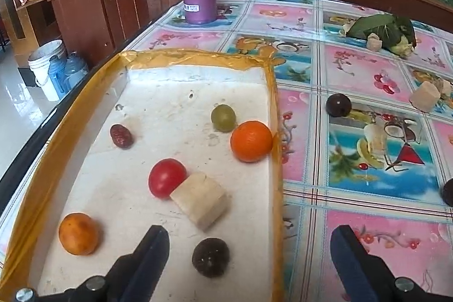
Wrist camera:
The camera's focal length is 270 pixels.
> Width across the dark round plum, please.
About 1 inch
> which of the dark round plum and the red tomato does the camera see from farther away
The red tomato
